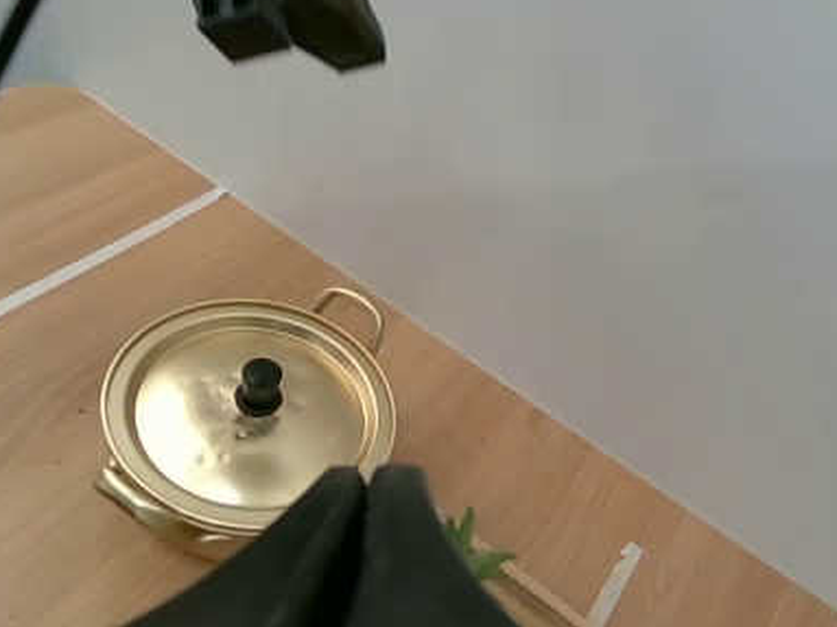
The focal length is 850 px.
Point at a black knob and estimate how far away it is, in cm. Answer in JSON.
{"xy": [256, 394], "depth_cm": 48.6}
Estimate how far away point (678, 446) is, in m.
0.609
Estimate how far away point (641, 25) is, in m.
0.485
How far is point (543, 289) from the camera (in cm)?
61.0
